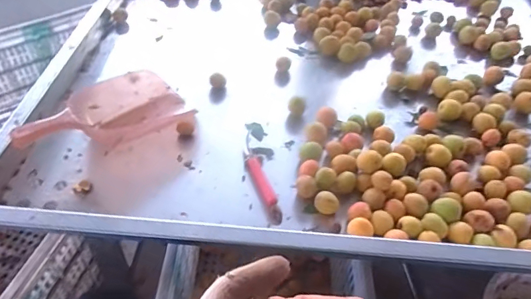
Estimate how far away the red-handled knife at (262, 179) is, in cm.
67.9
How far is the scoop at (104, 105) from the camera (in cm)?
74.1
